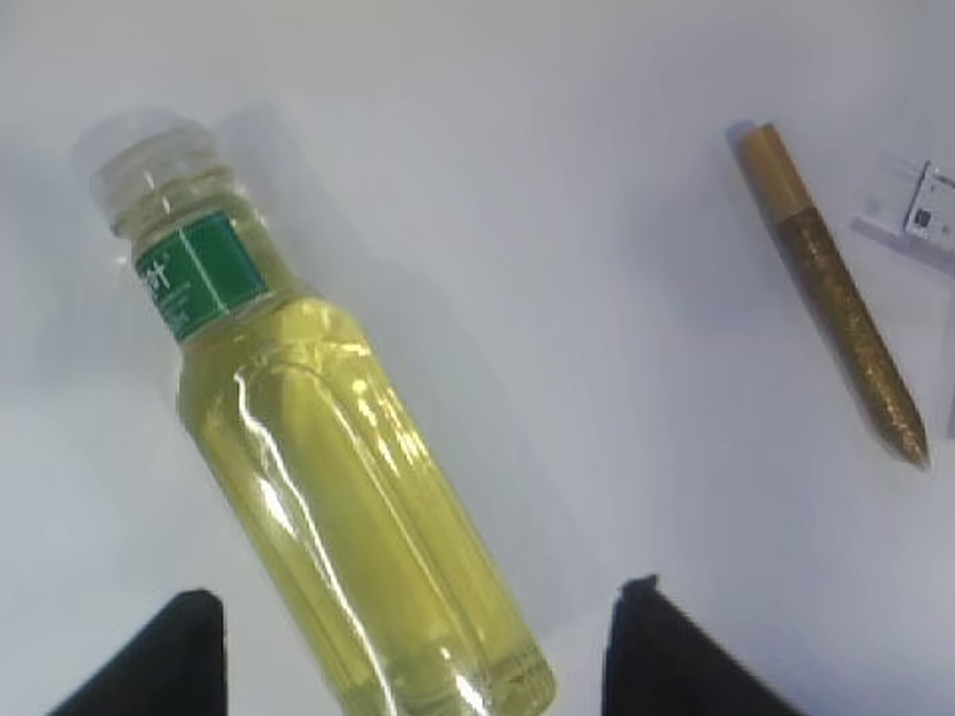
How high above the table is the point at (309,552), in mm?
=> 60
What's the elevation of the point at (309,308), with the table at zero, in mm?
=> 48
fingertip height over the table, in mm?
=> 216
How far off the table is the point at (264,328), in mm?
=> 54
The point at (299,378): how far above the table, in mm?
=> 57
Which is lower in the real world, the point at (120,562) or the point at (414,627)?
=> point at (120,562)
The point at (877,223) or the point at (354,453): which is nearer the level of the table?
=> point at (877,223)
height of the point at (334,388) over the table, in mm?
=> 56
